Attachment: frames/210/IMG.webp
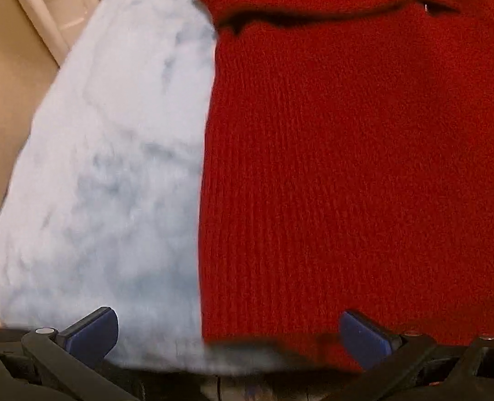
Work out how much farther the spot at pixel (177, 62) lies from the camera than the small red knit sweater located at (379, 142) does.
I'd say 12.0 centimetres.

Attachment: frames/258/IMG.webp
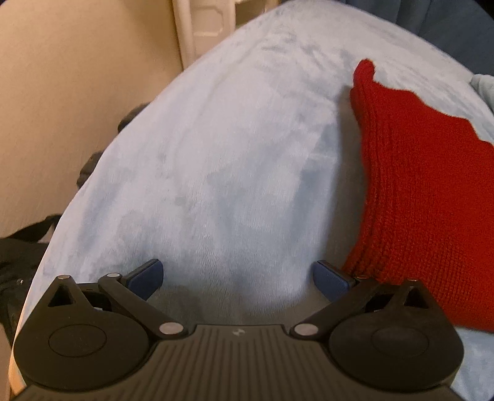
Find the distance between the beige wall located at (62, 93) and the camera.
Close to 40.5 centimetres.

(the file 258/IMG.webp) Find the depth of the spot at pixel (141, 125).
Close to 22.3 centimetres.

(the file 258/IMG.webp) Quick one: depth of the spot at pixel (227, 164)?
Maybe 19.2 centimetres.

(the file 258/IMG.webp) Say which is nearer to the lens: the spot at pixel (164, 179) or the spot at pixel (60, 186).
That would be the spot at pixel (164, 179).

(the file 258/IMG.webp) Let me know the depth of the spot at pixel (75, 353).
3.8 centimetres.

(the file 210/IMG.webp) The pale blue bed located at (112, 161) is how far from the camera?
It's 29.1 centimetres away.

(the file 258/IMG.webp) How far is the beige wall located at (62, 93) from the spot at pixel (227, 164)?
Roughly 58.0 centimetres in a straight line.

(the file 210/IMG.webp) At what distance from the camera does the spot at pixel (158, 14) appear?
Depth: 47.1 centimetres.

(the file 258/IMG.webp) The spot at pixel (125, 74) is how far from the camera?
The depth is 60.4 centimetres.

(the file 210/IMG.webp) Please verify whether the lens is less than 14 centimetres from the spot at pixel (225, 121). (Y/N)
N

